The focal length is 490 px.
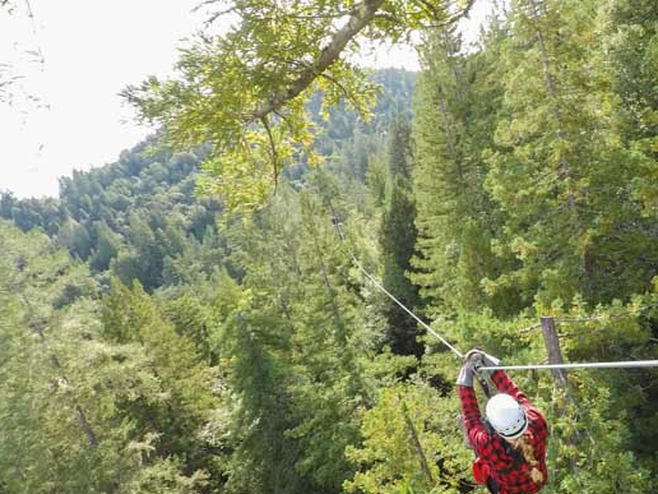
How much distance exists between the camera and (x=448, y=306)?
19.6 meters

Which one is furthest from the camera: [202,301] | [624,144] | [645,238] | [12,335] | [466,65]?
[202,301]

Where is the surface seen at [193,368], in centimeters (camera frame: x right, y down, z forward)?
(-701, 669, 2757)

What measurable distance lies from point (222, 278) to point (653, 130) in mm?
25857

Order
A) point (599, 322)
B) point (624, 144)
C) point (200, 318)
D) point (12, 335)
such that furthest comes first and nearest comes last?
point (200, 318) > point (12, 335) > point (624, 144) > point (599, 322)

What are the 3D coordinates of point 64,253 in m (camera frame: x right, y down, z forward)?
(-8.80, 0.34, 18.37)

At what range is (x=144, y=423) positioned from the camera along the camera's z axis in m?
25.4

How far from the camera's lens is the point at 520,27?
39.1ft

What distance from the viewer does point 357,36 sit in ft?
14.5

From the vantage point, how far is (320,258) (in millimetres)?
21796

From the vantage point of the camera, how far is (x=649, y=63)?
1499 cm

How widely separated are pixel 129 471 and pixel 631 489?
1490cm

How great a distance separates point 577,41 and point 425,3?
10503mm

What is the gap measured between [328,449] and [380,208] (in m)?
26.3

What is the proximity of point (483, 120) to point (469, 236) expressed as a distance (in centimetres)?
735

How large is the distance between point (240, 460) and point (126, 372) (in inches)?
308

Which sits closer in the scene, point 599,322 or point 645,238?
point 599,322

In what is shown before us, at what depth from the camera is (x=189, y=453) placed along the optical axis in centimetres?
2569

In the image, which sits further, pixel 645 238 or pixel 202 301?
pixel 202 301

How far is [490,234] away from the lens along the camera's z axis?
1792 centimetres

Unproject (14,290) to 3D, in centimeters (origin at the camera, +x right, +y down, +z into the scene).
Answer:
(-1063, 163, 1879)

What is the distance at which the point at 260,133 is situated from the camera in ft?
17.1

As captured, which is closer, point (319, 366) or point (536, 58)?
point (536, 58)
